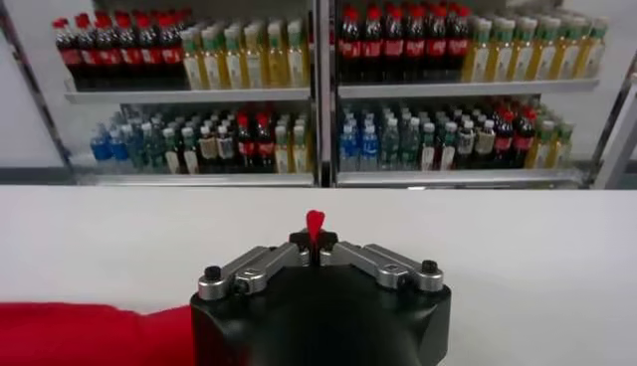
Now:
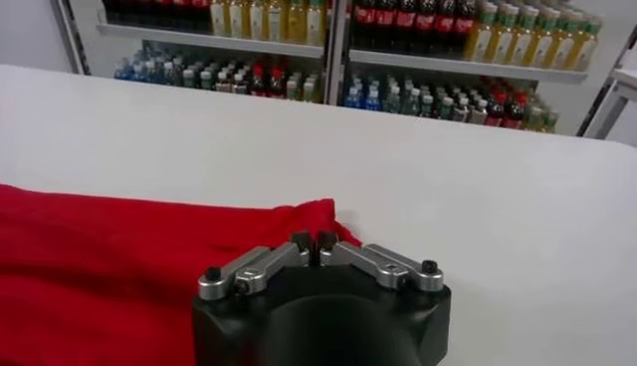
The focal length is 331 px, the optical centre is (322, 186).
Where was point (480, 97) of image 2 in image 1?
[485, 118]
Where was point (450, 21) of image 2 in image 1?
[442, 44]
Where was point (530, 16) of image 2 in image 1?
[529, 28]
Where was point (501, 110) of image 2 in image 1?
[510, 129]
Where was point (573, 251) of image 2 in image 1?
out of view
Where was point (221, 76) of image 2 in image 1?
[204, 130]
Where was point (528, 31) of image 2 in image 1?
[528, 43]
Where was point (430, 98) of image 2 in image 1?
[431, 126]
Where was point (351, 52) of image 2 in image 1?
[340, 89]
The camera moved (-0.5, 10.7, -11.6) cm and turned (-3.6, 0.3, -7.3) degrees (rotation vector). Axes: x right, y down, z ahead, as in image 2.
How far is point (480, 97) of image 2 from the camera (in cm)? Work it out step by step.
Match in image 1: (485, 118)
Lens distortion: small
Corrected for the turn = (485, 118) rotated by (3.6, -0.3, 7.3) degrees = (494, 118)
Disparity in y = 118 - 97 = 21 px
Pixels from centre = 118 - 186 = -68 px
Depth = (focal length × move down - pixels from centre × move ahead) / disparity = (331 × 10.7 - (-68) × (-11.6)) / 21 = (3541.7 - 788.8) / 21 = 2752.9 / 21 = 131.1 cm
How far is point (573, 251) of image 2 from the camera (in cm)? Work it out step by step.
Match in image 1: out of view, so can't triangulate
Depth by eye ≈ 30.6 cm
